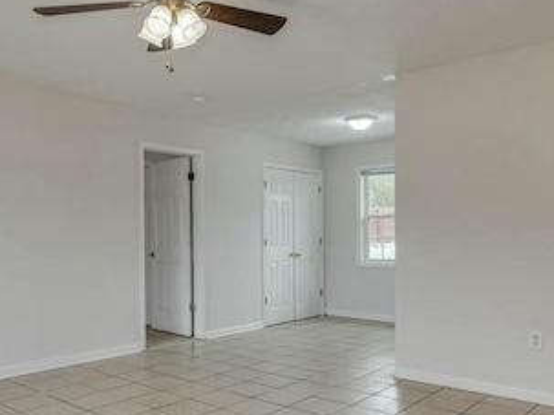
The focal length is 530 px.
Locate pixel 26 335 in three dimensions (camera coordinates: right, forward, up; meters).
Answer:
(-2.13, 4.39, -1.09)

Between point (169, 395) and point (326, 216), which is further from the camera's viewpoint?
point (326, 216)

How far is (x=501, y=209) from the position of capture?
394cm

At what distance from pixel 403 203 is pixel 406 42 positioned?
4.24ft

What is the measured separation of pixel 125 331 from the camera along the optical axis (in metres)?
5.17

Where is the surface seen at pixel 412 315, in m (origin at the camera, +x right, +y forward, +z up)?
(1.07, 4.32, -0.87)

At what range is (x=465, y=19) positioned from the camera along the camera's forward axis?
3.32 m

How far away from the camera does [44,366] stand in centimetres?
450

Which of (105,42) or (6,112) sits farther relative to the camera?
(6,112)

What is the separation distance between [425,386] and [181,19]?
323 cm

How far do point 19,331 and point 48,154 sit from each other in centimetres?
154

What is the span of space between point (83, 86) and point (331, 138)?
348 centimetres

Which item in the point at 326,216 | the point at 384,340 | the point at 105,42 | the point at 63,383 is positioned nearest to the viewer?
the point at 105,42

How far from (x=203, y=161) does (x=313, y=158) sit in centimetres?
208

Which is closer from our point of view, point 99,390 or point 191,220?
point 99,390

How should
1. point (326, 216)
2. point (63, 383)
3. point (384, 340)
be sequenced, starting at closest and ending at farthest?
point (63, 383) → point (384, 340) → point (326, 216)

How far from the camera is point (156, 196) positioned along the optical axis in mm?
6372

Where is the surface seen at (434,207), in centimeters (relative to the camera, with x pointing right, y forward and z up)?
(121, 424, -1)

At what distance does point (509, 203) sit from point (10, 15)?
350 centimetres

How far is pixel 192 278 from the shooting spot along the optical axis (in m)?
6.01

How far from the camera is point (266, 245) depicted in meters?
6.78

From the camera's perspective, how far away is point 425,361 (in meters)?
4.26

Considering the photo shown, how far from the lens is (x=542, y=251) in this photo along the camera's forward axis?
3.77 m
